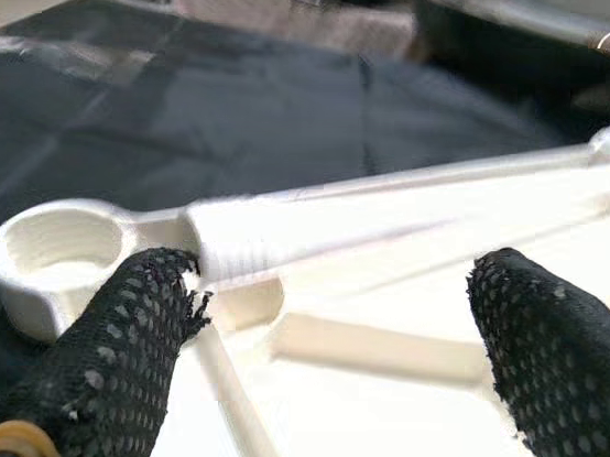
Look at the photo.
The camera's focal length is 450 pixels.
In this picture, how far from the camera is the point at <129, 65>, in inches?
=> 16.0 in.
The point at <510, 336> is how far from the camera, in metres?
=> 0.084 m.
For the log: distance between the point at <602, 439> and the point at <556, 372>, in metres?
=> 0.011 m.
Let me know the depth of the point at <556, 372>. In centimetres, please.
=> 7.1 cm.
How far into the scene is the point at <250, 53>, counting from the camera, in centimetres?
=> 49.5 cm.
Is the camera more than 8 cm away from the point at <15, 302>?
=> Yes.
